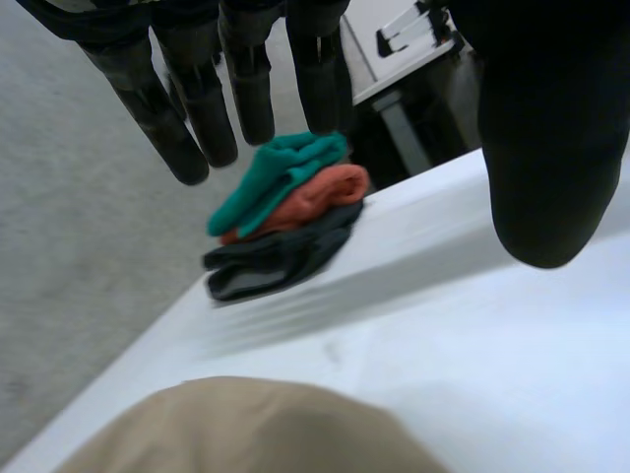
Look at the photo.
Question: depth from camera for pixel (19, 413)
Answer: About 55.0 cm from the camera.

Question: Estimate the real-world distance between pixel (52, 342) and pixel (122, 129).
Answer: Around 46.8 cm, point to point.

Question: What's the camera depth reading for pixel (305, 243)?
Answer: It's roughly 50.1 cm from the lens.

